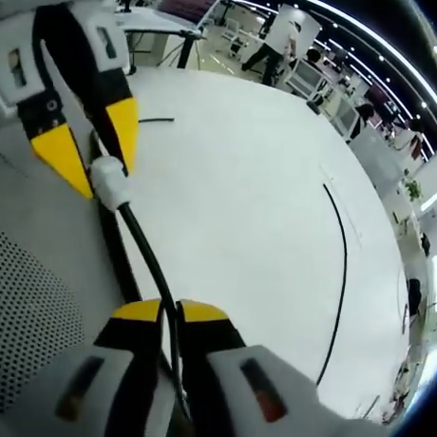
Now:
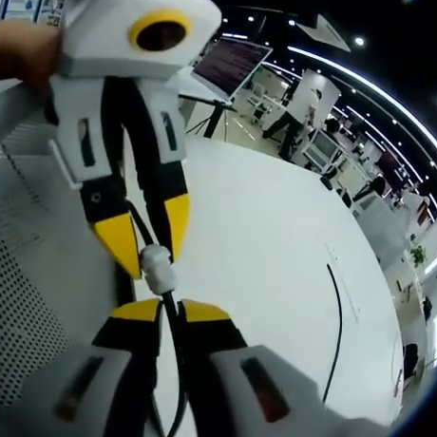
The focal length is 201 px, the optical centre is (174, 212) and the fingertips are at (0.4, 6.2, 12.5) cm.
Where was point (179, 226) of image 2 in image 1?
[126, 132]
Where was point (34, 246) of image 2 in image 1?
[8, 205]
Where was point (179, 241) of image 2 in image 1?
[129, 149]
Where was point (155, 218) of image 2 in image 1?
[100, 128]
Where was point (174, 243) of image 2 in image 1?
[124, 151]
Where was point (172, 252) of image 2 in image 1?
[124, 162]
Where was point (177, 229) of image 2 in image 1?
[125, 135]
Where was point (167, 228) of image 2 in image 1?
[114, 135]
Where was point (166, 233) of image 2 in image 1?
[114, 141]
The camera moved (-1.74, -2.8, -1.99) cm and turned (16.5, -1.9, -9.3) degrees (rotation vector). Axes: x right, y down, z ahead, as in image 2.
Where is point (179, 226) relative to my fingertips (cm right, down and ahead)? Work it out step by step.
Same point in image 1: (126, 132)
Lens distortion: too large to triangulate
Estimated depth ≈ 13.2 cm
Right of the camera = (x - centre x) × depth / focal length = (179 - 174) × 13.2 / 201 = 0.3 cm
Down from the camera = (y - centre y) × depth / focal length = (226 - 212) × 13.2 / 201 = 0.9 cm
From the fingertips = (right, down, depth) - fingertips = (0.3, 0.9, 13.2) - (0.4, 6.2, 12.5) = (-0.1, -5.3, 0.7) cm
If I closed now, would that point be between the fingertips? no
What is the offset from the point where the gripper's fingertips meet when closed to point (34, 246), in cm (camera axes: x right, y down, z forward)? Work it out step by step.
Same point in image 1: (8, 205)
Lens distortion: too large to triangulate
Estimated depth ≈ 23.9 cm
Right of the camera ≈ -20.4 cm
Down from the camera ≈ 4.9 cm
From the fingertips = (right, down, depth) - fingertips = (-20.4, 4.9, 23.9) - (0.4, 6.2, 12.5) = (-20.8, -1.3, 11.4) cm
If I closed now, would that point be between the fingertips? no
